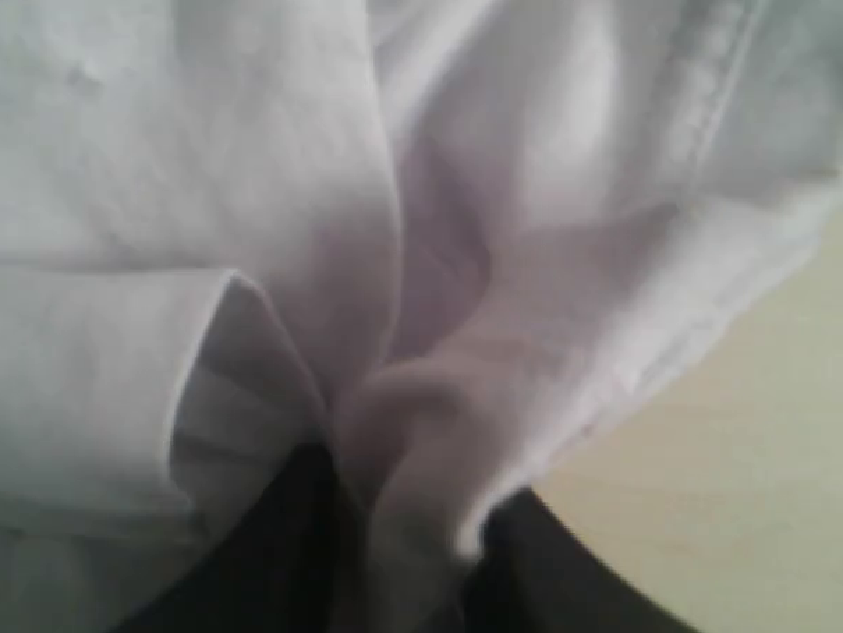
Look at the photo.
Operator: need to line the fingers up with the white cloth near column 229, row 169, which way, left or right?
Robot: left
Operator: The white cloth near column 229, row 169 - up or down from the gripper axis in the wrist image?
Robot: up
